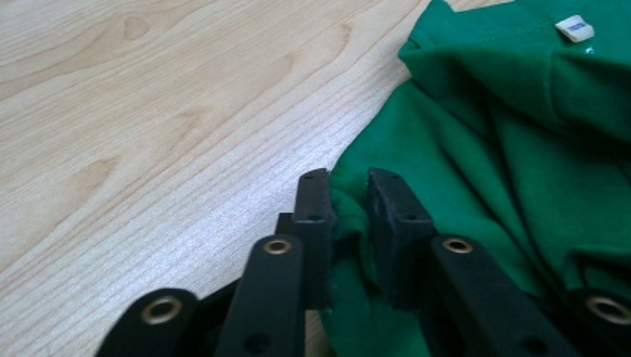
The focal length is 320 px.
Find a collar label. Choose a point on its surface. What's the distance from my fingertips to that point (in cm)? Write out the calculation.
Where the fingertips would meet: at (345, 197), depth ~ 11.2 cm
Collar label: at (575, 27), depth ~ 13.9 cm
Ahead = object depth - fingertip depth = 13.9 - 11.2 = 2.7 cm
Right of the fingertips ~ 10.2 cm
Down from the fingertips ~ -7.2 cm
Straight-line distance = sqrt(ahead**2 + right**2 + down**2) = sqrt(2.7**2 + 10.2**2 + (-7.2)**2) = 12.8 cm
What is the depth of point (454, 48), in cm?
10.6
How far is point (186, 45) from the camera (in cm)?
14.3
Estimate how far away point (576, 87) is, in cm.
9.5
